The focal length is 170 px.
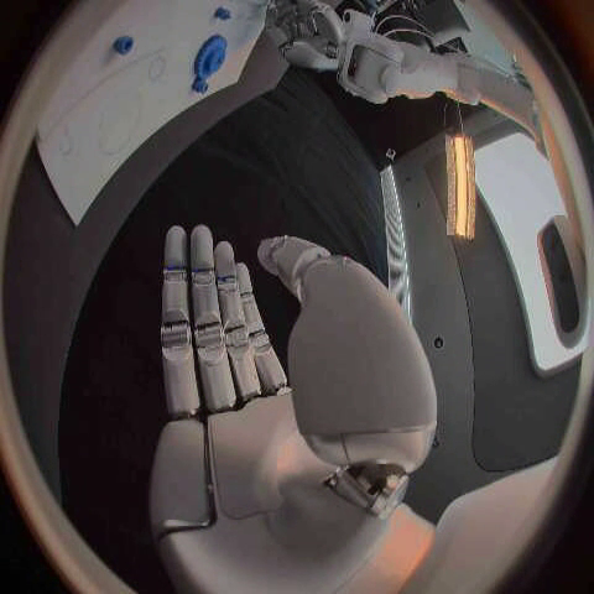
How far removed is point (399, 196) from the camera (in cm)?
208.7

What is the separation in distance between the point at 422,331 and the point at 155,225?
2007mm

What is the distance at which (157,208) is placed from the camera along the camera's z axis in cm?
22.5

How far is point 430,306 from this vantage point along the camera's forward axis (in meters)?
1.408

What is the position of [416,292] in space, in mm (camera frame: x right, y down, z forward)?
(1384, -32, 1560)

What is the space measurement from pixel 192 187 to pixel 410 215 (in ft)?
8.315

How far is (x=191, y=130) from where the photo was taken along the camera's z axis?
0.833ft

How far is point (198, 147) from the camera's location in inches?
11.40

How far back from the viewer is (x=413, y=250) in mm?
1714

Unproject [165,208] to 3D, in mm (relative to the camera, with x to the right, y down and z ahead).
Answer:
(-233, -129, 236)

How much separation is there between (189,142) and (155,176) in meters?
0.110

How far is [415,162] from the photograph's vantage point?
1997 millimetres

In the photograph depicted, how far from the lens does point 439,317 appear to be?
51.19 inches

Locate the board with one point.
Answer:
(111, 111)
